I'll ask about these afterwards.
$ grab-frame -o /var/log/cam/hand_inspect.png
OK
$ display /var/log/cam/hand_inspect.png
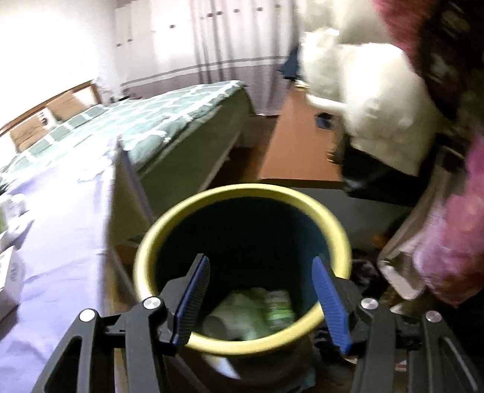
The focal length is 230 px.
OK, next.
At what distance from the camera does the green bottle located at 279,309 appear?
about 14.2 inches

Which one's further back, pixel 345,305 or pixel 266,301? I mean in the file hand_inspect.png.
pixel 266,301

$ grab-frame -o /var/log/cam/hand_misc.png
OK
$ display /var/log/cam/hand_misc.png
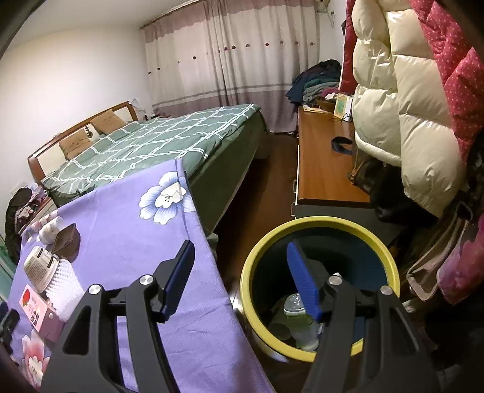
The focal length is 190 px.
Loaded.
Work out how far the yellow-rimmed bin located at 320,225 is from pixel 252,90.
about 108.2 inches

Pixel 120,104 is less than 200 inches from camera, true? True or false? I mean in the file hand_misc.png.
true

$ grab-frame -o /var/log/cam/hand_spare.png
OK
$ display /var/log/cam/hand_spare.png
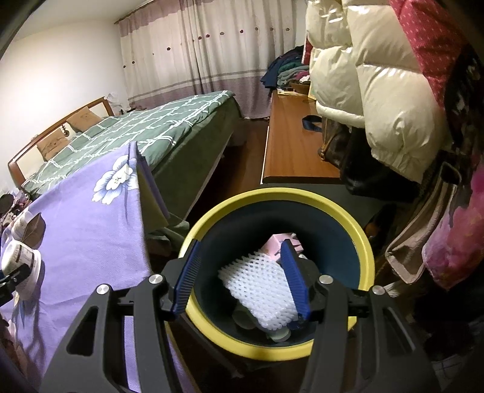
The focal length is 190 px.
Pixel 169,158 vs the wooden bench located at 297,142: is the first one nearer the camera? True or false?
false

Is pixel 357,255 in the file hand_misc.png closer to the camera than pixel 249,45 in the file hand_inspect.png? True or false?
true

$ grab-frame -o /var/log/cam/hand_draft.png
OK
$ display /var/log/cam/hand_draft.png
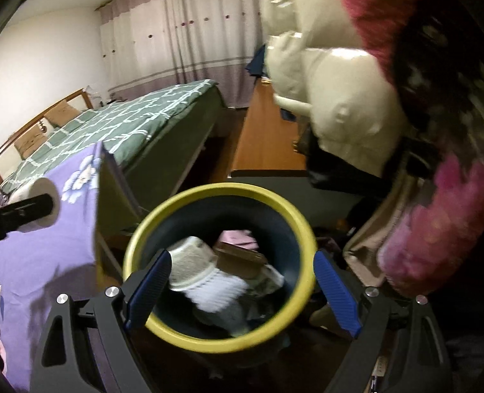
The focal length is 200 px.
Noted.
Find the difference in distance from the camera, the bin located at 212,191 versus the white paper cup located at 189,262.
about 2.0 inches

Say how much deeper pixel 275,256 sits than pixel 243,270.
about 2.5 inches

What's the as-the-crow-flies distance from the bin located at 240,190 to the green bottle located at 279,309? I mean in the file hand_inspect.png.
about 8.6 inches

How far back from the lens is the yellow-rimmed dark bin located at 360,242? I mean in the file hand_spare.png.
about 7.5 inches

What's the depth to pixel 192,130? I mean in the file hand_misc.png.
about 53.0 inches

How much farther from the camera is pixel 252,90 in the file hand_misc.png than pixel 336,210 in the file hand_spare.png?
88.2 inches

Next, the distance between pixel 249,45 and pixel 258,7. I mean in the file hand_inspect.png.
about 21.3 inches

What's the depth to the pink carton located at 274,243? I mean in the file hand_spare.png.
about 11.2 inches

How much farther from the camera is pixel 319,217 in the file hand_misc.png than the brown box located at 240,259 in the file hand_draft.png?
2.1 inches

